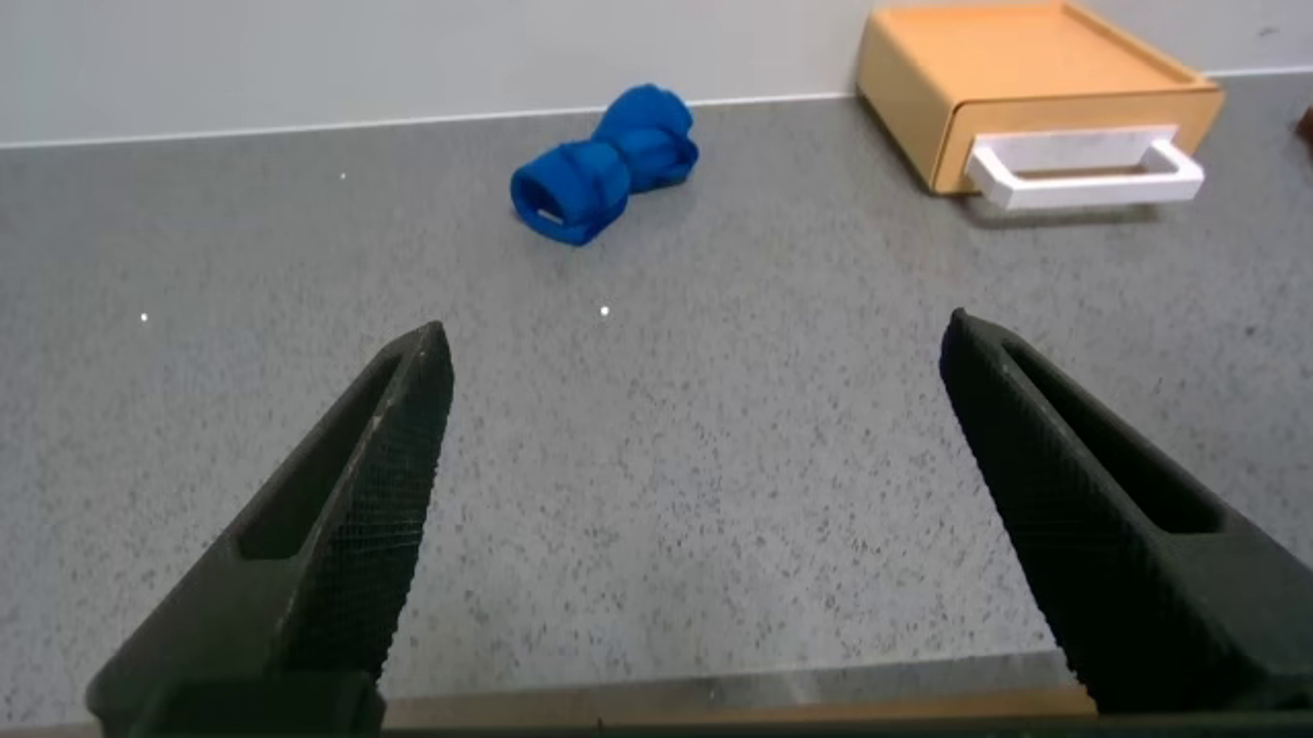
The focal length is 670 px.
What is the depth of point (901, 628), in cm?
27.7
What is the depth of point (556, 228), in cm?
49.7
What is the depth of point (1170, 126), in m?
0.48
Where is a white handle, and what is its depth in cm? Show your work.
Position in the image: (1115, 146)
Edge pixels: (967, 174), (1194, 162)
Span in pixels = √((1194 − 967)² + (174 − 162)²) = 227 px
Physical span ≈ 15.3 cm
Distance from the camera = focal length × physical span / span in pixels = 670 × 15.3 / 227 = 45.2 cm
